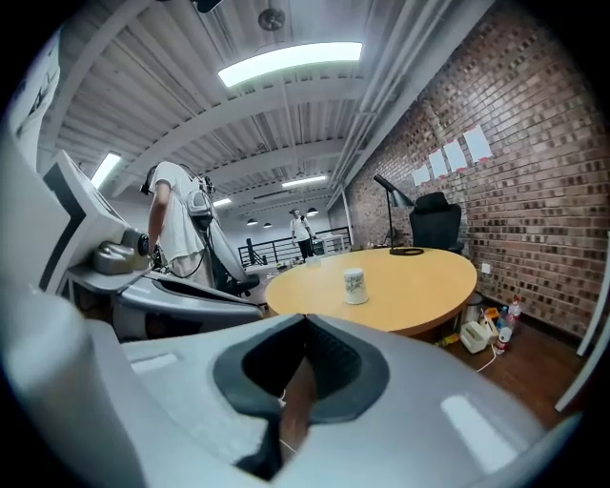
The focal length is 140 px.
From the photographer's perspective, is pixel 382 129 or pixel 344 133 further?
pixel 344 133

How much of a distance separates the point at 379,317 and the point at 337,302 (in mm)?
146

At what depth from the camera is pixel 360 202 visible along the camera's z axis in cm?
388.7

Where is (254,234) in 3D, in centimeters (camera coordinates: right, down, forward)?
(-197.8, -26.8, 538.0)

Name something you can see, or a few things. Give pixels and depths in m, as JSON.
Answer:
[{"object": "cup", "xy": [354, 285], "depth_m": 0.383}]

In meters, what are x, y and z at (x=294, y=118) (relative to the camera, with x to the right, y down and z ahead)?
(-0.211, -2.183, 2.078)

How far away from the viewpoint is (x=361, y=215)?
158.25 inches

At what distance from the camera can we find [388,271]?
0.58 meters

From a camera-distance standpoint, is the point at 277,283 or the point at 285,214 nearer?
the point at 277,283

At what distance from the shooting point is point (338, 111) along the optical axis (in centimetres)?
199.4

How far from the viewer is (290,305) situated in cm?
45.4

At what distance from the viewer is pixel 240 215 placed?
207.87 inches

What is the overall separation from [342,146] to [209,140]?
9.154ft

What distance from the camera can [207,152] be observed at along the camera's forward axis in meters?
2.33

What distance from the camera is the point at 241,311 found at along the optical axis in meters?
0.09

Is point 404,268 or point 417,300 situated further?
point 404,268

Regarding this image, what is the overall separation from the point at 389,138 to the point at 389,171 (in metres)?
0.57

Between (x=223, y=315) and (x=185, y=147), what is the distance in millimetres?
3435
